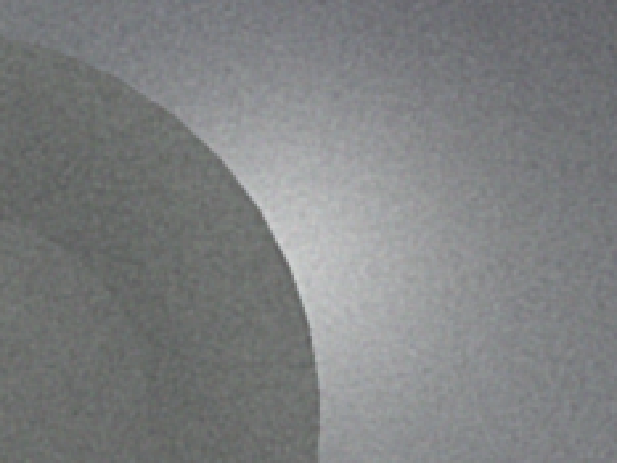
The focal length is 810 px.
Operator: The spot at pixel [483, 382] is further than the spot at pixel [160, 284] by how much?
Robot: 37 mm.
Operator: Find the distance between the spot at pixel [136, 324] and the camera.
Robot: It's 164 mm away.
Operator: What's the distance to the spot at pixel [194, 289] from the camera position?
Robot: Estimated at 162 mm.
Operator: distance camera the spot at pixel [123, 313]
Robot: Roughly 164 mm.
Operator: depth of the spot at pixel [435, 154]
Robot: I'd say 196 mm.
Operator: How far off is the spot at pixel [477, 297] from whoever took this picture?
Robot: 199 mm.
